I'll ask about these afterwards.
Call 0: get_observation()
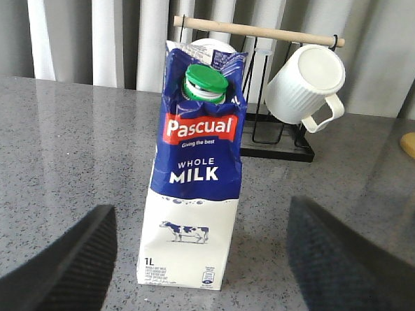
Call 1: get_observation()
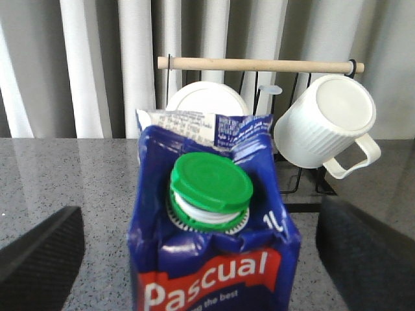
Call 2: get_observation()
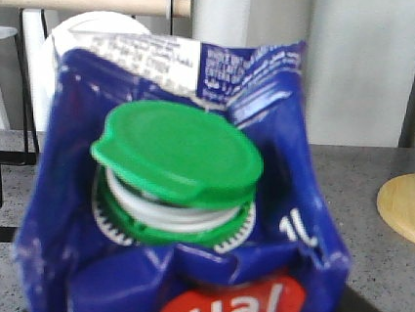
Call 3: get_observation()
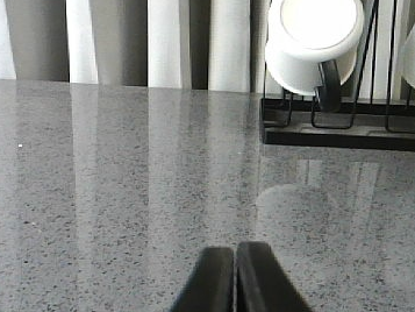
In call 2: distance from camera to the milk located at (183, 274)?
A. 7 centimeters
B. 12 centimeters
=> A.
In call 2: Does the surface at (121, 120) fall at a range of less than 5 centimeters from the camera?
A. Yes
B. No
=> B.
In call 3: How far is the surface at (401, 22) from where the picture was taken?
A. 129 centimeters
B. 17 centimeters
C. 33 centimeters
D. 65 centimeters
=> D.
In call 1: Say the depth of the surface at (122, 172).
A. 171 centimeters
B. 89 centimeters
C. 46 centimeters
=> C.
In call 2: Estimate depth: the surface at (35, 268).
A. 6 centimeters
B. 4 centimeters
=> A.
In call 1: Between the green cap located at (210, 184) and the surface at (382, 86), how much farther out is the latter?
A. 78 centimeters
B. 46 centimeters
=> B.
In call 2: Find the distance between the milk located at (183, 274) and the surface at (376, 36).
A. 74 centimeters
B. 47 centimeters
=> B.
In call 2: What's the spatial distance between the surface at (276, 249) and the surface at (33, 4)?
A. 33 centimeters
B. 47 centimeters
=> A.
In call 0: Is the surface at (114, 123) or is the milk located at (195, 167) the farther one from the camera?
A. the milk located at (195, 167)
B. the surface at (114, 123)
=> B.
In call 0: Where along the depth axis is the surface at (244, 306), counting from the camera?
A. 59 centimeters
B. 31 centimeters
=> B.
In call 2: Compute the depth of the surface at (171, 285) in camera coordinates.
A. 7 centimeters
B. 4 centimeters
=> A.
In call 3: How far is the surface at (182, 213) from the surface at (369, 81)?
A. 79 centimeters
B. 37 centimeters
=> B.
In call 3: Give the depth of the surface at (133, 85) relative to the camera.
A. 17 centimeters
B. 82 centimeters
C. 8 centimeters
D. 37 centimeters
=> B.
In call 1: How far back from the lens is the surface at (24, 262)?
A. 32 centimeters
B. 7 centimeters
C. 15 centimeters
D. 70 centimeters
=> B.
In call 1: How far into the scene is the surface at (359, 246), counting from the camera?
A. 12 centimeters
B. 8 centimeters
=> B.
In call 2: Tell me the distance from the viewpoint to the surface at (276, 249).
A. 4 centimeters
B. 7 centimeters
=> B.
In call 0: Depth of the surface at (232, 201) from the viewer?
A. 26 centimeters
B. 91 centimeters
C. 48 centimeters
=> A.
